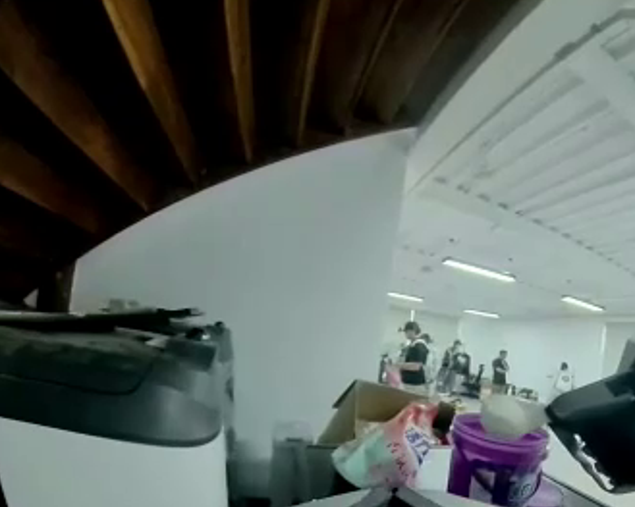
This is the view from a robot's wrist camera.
The point at (x=361, y=465) or the point at (x=309, y=394), farther from camera?
Answer:
The point at (x=309, y=394)
Camera distance of the point at (x=489, y=209)? Give it in feet.
Answer:
8.6 feet
The point at (x=174, y=243): less than 9 feet from camera?
Answer:
Yes
Estimate the distance from the camera to the point at (x=549, y=222). Give it in feet.
Answer:
8.4 feet
